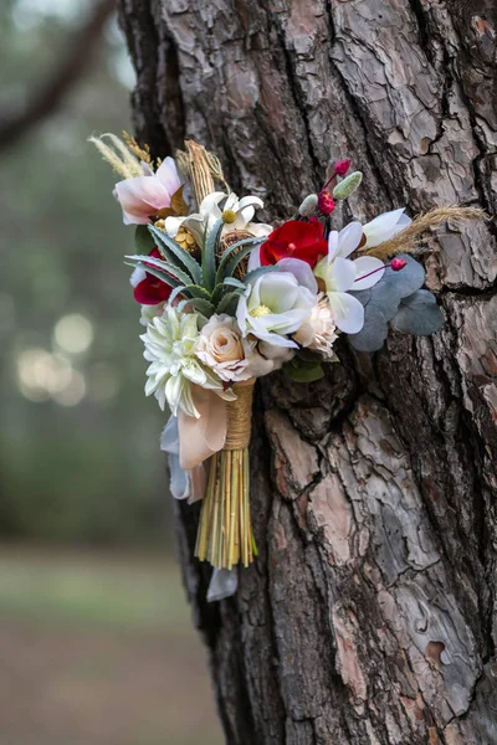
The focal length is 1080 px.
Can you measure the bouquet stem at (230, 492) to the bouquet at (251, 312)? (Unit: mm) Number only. 182
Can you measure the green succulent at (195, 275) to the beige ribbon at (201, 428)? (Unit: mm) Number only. 133
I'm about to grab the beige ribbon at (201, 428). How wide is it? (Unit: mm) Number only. 43
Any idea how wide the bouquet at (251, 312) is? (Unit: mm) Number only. 258
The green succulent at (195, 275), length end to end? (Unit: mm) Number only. 122
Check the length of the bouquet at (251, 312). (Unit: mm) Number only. 374
